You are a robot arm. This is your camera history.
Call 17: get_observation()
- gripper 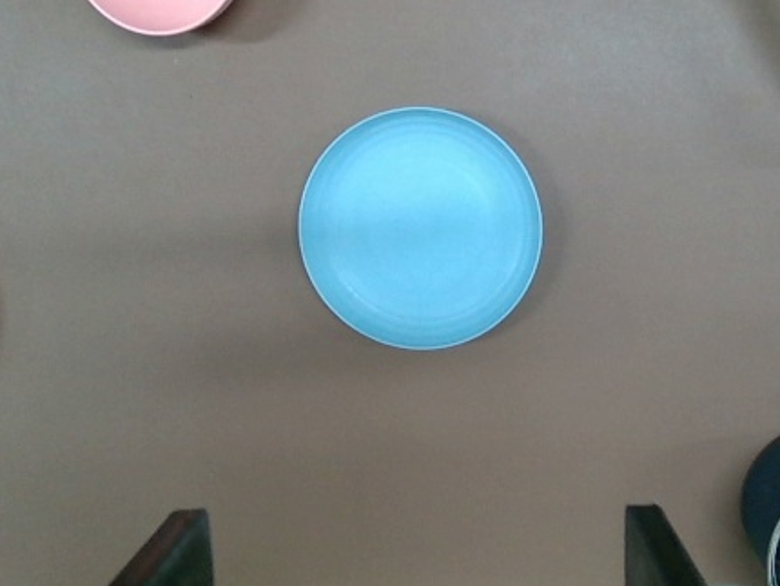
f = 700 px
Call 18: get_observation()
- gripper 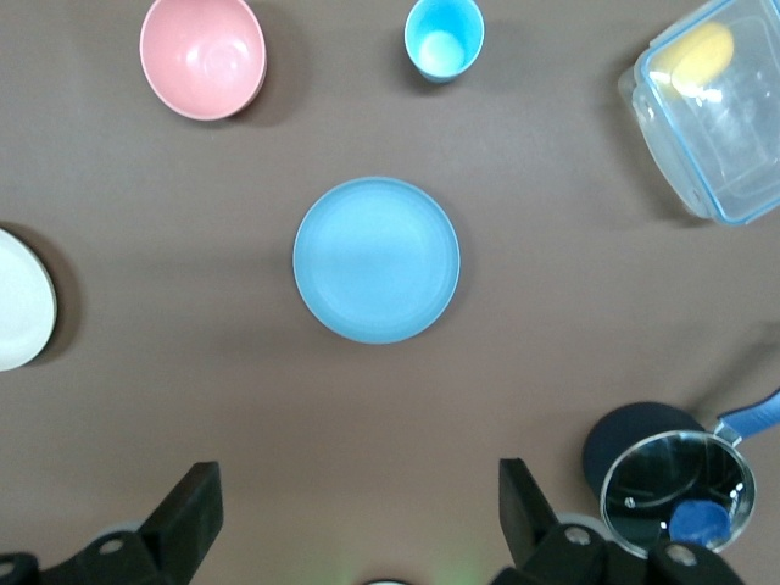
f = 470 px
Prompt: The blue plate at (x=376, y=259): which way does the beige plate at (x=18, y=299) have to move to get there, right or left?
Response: right

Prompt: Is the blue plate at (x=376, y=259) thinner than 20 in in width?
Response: yes

